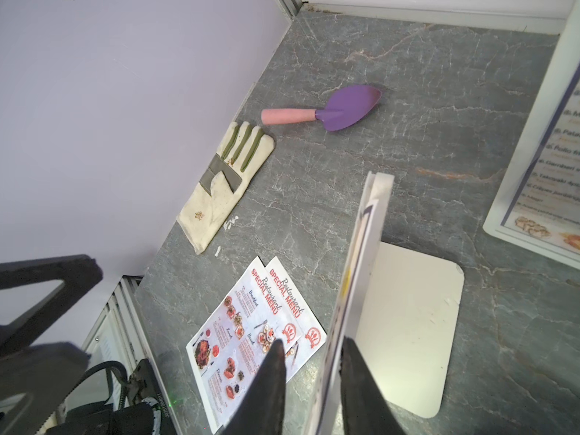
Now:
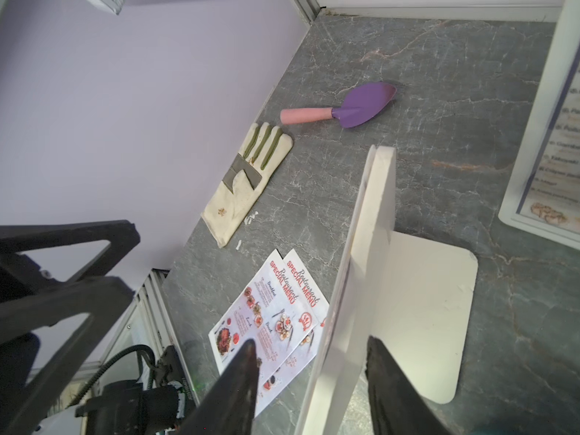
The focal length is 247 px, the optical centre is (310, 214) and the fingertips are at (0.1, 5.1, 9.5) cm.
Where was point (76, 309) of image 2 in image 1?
[9, 392]
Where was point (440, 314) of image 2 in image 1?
[426, 328]
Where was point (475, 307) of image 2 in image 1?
[460, 318]
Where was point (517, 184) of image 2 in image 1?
[504, 198]
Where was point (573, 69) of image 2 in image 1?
[569, 91]
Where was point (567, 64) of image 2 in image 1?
[563, 86]
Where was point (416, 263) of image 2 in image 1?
[402, 276]
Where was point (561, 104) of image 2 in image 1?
[554, 125]
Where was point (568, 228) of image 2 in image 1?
[550, 242]
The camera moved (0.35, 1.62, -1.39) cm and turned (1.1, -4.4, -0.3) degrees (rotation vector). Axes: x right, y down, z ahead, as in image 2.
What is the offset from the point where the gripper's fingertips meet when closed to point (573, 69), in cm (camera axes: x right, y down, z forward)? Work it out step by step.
Same point in image 1: (569, 91)
Lens distortion: small
With the camera's turn undone = (569, 91) rotated by (-1.1, 4.4, 0.3) degrees = (610, 88)
Parallax in x = 610 − 573 = 37 px
Pixels from centre = 610 − 310 = 300 px
Depth = (focal length × move right − pixels from centre × move ahead) ÷ parallax = (247 × 0.35 − 300 × (-1.39)) ÷ 37 = (86.45 − (-417)) ÷ 37 = 503.45 ÷ 37 = 13.6 cm
Right of the camera ≈ 14.5 cm
Down from the camera ≈ -7.5 cm
From the fingertips = (right, down, depth) − fingertips = (14.5, -7.5, 13.6) − (0.1, 5.1, 9.5) = (14.4, -12.6, 4.1) cm
If I closed now, would that point be between the fingertips? no
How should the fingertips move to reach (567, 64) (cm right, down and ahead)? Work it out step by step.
Same point in image 1: (563, 86)
Lens distortion: small
With the camera's turn undone = (563, 86) rotated by (-1.1, 4.4, 0.3) degrees = (603, 82)
Parallax in x = 603 − 567 = 36 px
Pixels from centre = 603 − 310 = 293 px
Depth = (focal length × move right − pixels from centre × move ahead) ÷ parallax = (247 × 0.35 − 293 × (-1.39)) ÷ 36 = (86.45 − (-407.27)) ÷ 36 = 493.72 ÷ 36 = 13.7 cm
Right of the camera ≈ 14.3 cm
Down from the camera ≈ -7.7 cm
From the fingertips = (right, down, depth) − fingertips = (14.3, -7.7, 13.7) − (0.1, 5.1, 9.5) = (14.2, -12.8, 4.2) cm
If I closed now, would that point be between the fingertips? no
